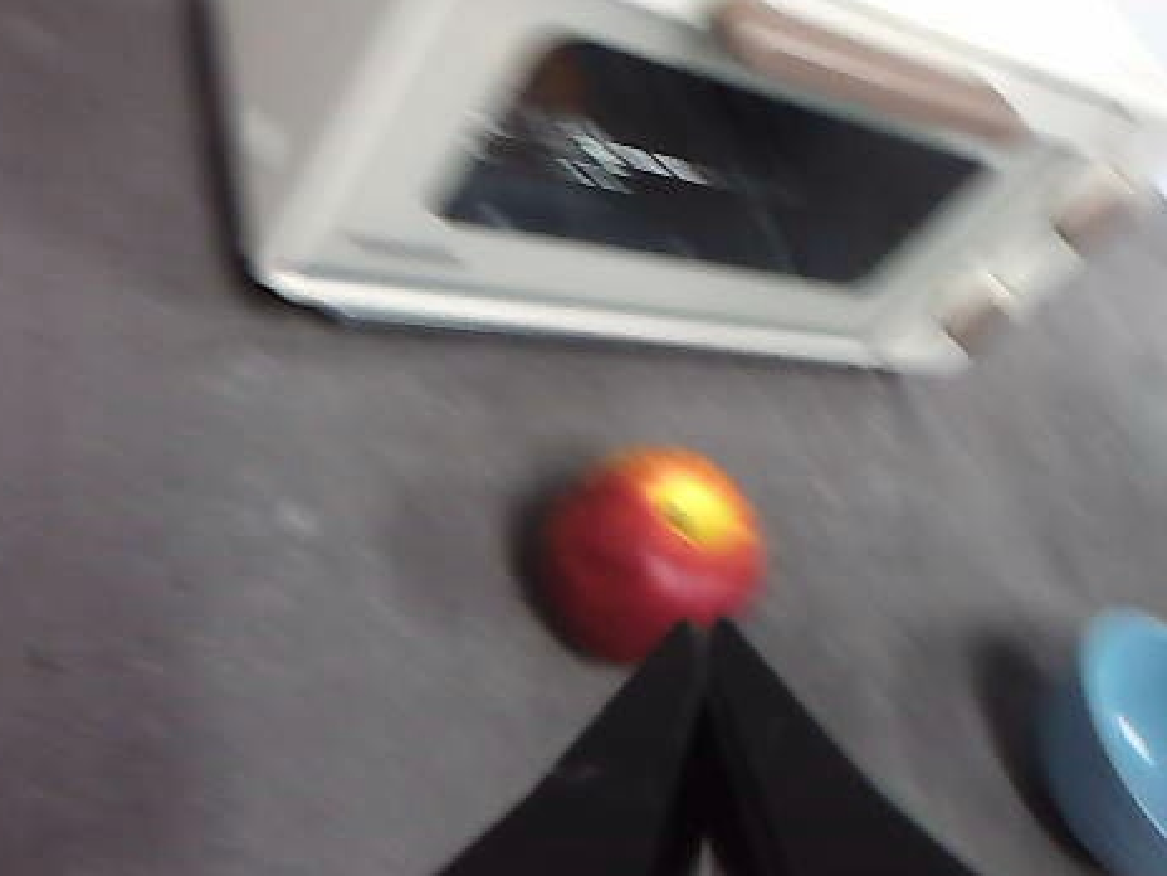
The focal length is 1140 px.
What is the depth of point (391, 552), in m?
0.385
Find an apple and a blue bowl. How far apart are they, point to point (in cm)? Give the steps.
Apple: at (650, 544), depth ≈ 37.0 cm
Blue bowl: at (1165, 771), depth ≈ 53.1 cm
Gap in the image plane ≈ 26.4 cm
Depth gap = 53.1 − 37.0 = 16.1 cm
Straight-line distance = √(gap in the image plane² + depth gap²) = √(26.4² + 16.1²) = 30.9 cm
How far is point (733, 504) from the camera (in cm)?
40.3
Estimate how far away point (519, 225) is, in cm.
40.9
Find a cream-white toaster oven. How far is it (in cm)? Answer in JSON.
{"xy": [690, 59], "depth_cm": 36.5}
